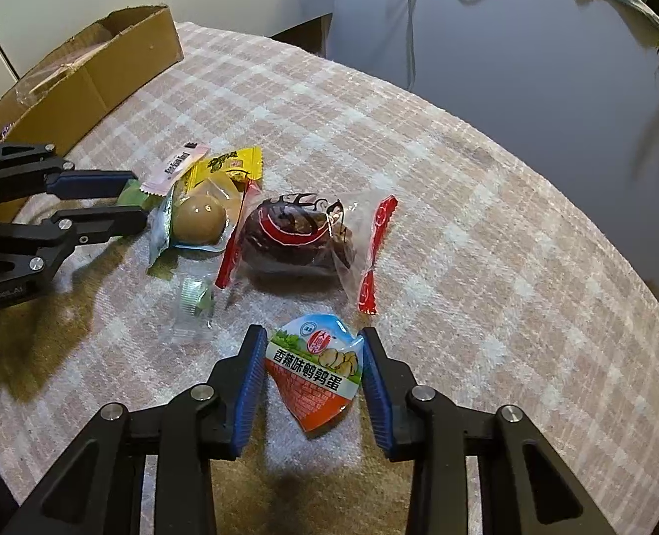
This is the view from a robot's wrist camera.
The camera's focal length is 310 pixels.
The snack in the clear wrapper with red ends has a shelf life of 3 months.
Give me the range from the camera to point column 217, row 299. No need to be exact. Approximately 134 mm.
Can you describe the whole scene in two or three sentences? Several small wrapped snacks lie on a checked, curved-edge tabletop. Black gripper jaws reach in from the bottom around a colourful packet, and another black gripper reaches in from the left. An open cardboard box sits at the upper left, with a pale blue-grey surface in the background.
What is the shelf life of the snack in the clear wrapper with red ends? Its shelf life is 3 months.
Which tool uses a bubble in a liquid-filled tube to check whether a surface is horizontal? A spirit level
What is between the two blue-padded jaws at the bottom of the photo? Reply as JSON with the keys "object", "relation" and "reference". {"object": "blue, white and orange snack packet", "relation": "between", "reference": "blue-padded gripper jaws"}
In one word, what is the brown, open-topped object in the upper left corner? Box
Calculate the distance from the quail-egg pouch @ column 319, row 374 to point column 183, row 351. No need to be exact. Approximately 65 mm.
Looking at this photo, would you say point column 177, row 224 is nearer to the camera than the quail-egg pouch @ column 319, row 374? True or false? False.
